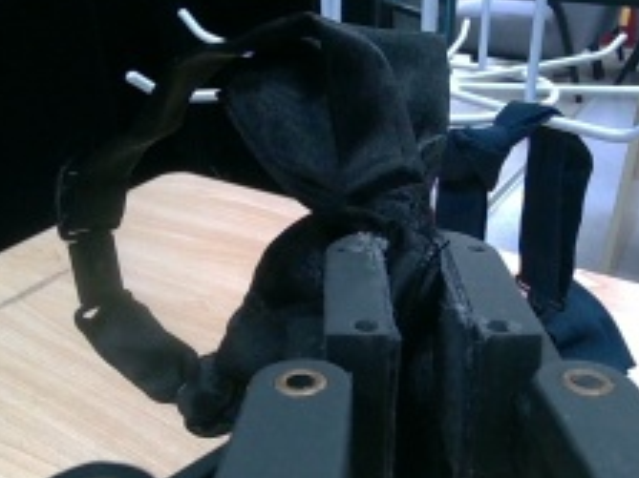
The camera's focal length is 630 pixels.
1. Please report the distance between the lens and the dark blue strip at x=551, y=218. Give it in centimetres.
20.2
2. Please report the distance between the lens and pixel x=84, y=95. Give it in centimetres.
131.8
3. Please report the distance between the lens and pixel x=247, y=193. Give it in centimetres.
63.5
4. Please report the distance between the lens and pixel x=293, y=442. Give it in centimetres.
6.1
5. Please report the distance between the lens and pixel x=27, y=115. Give it in centimetres.
122.4
6. Please report the distance between the lens and pixel x=167, y=253. Give it in centimetres.
53.6
